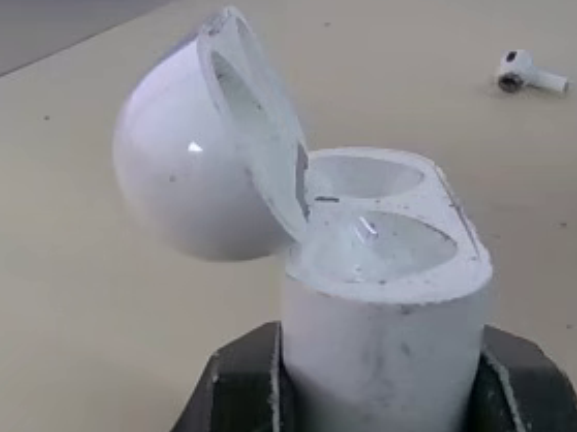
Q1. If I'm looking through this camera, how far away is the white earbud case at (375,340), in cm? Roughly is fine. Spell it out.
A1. seven centimetres

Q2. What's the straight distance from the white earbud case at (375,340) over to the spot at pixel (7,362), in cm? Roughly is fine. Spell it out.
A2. fourteen centimetres

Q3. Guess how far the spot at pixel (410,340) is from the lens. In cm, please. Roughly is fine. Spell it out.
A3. seven centimetres

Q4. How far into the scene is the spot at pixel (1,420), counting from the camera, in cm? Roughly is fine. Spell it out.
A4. seventeen centimetres

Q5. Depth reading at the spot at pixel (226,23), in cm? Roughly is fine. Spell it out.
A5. eight centimetres

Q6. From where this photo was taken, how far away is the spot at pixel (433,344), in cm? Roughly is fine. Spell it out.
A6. seven centimetres

